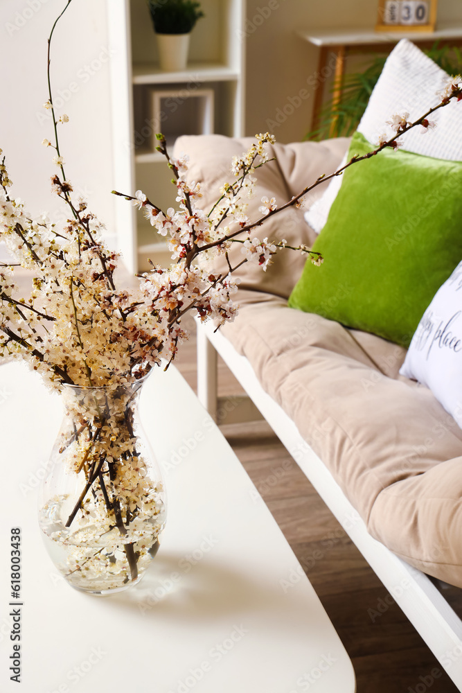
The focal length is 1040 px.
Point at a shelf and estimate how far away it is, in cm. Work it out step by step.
Position in the image: (183, 76)
Edge pixels: (133, 75), (238, 73)
Apparent size = √((238 - 133)² + (75 - 73)²) = 105 px
Real size ≈ 34.8 cm
Distance from the camera = focal length · real size / apparent size = 1040 · 34.8 / 105 = 344.7 cm
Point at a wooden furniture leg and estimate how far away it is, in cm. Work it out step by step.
Position in the image: (337, 82)
Edge pixels: (332, 136), (341, 46)
Apparent size = √((341 - 332)² + (136 - 46)²) = 90 px
Real size ≈ 30.6 cm
Distance from the camera = focal length · real size / apparent size = 1040 · 30.6 / 90 = 353.6 cm
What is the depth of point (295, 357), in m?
2.378
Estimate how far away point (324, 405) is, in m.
2.256
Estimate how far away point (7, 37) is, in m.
3.482
